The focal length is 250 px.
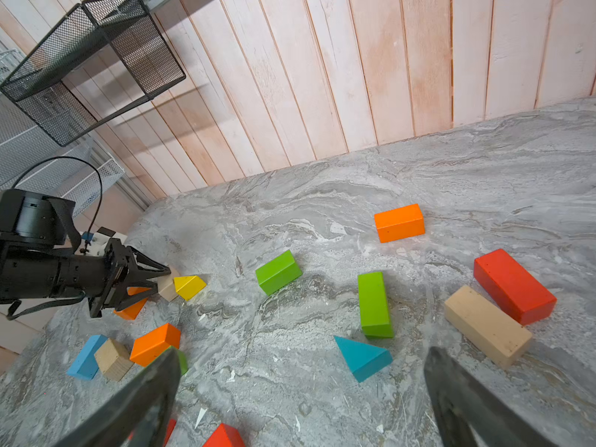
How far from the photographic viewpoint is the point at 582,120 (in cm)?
34.6

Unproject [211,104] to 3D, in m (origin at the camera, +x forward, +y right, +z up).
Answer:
(0.595, -0.204, 0.264)

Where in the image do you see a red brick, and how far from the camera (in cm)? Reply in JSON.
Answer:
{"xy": [514, 286], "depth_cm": 22.3}

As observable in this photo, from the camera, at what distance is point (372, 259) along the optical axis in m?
0.34

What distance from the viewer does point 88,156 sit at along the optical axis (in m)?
0.70

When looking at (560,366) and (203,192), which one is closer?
(560,366)

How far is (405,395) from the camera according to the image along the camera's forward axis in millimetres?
230

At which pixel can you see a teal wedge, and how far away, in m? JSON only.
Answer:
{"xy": [363, 357], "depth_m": 0.239}

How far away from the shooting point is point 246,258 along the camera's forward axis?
0.46 metres

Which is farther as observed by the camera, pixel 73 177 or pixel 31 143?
pixel 73 177

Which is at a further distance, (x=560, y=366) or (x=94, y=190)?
(x=94, y=190)

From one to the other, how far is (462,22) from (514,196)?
25.4 centimetres

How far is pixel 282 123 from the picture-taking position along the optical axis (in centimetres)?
56.7

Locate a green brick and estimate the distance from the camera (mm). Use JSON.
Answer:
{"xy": [374, 304], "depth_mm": 269}

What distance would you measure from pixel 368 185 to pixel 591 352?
0.32 meters

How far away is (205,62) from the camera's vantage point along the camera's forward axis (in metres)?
0.53

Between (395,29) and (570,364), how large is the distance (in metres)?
0.45

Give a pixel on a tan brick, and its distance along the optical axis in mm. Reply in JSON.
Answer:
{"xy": [487, 327], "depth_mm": 212}

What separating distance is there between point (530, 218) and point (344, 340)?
10.17 inches

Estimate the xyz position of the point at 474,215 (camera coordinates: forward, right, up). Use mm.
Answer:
(321, 231, 9)

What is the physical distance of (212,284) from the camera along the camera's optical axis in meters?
0.45
